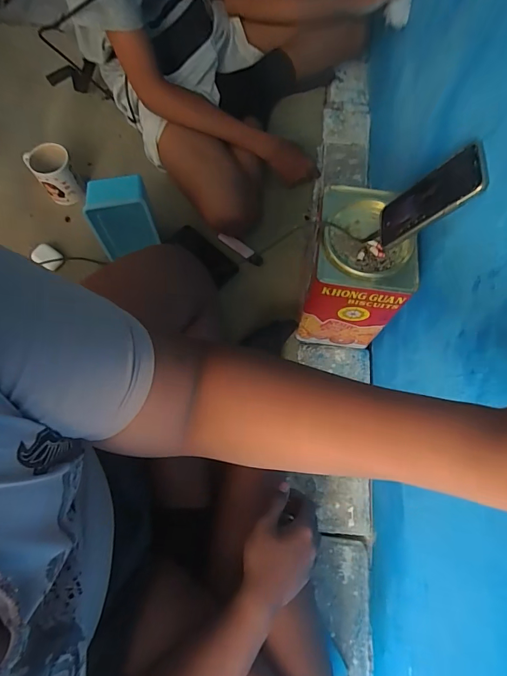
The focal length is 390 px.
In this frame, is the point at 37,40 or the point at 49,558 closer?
the point at 49,558

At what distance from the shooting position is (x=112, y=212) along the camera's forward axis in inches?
27.21

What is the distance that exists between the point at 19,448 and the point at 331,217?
19.15 inches

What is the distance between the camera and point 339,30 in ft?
2.901

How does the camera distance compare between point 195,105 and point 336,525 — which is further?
point 195,105

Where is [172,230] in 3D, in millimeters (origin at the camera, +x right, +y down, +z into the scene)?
(-177, -236, 850)

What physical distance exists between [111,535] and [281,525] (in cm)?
19.6

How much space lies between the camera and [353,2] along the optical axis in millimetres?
821

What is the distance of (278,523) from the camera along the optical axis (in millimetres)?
468

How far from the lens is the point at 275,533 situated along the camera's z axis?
460mm

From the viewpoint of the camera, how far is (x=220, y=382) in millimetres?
307

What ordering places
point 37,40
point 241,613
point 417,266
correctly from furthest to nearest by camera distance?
point 37,40 → point 417,266 → point 241,613

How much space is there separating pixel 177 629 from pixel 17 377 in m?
0.385

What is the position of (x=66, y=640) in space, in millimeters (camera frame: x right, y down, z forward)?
(-128, 207, 266)

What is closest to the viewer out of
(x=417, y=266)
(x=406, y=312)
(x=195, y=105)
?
(x=417, y=266)

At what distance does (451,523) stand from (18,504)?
1.373 feet

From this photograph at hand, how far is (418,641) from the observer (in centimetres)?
45.3

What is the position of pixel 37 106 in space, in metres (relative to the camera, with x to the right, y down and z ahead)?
(-0.606, -0.648, 1.092)

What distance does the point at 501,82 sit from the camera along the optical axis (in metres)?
0.428

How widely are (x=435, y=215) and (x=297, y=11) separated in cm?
71.6

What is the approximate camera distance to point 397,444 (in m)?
0.259

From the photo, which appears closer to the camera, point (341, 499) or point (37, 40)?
point (341, 499)

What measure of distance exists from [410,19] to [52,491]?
1.032m
